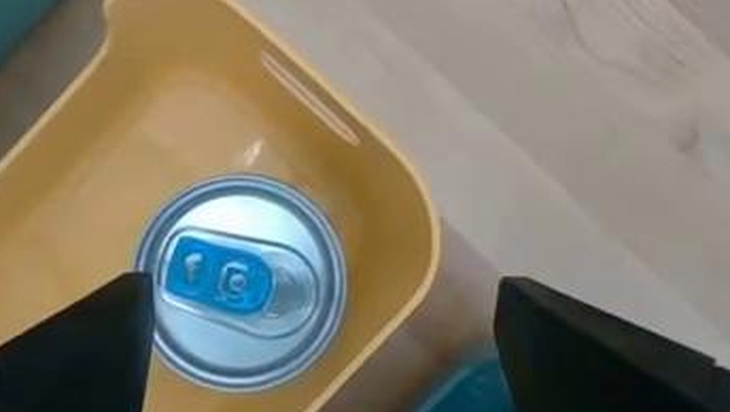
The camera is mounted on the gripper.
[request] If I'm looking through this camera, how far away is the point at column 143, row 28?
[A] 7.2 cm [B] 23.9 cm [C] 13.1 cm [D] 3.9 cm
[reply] B
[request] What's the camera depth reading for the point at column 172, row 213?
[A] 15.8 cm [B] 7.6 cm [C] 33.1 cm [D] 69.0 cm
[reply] A
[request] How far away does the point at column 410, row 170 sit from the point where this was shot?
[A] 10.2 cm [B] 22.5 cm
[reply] B
